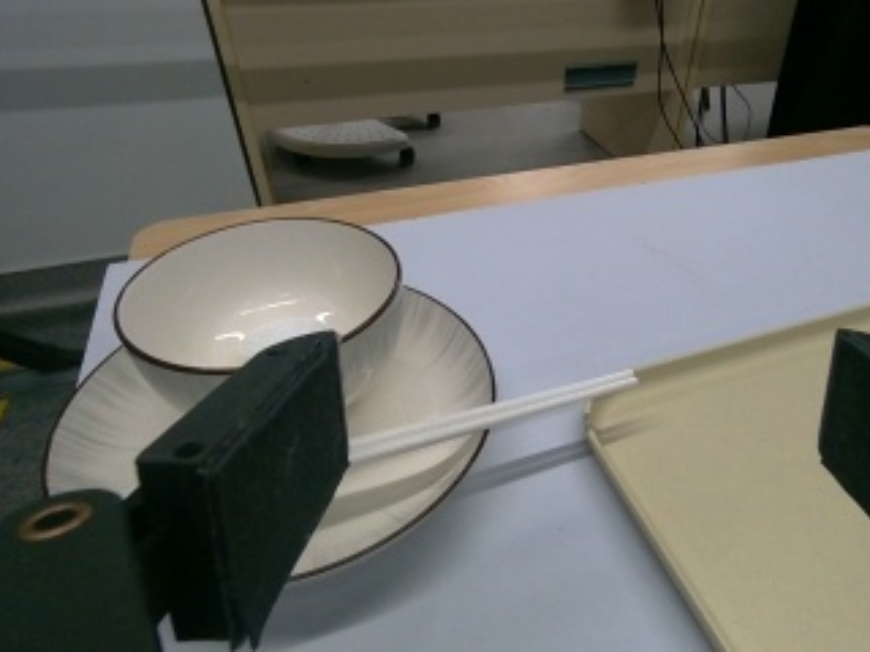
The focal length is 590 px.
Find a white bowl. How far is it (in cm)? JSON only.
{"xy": [267, 281], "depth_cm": 29.1}
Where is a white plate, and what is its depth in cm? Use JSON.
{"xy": [436, 378], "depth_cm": 29.6}
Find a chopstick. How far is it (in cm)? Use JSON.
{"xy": [395, 441], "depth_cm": 23.3}
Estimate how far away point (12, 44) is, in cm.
103.3
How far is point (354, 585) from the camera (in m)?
0.223
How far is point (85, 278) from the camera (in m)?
1.310
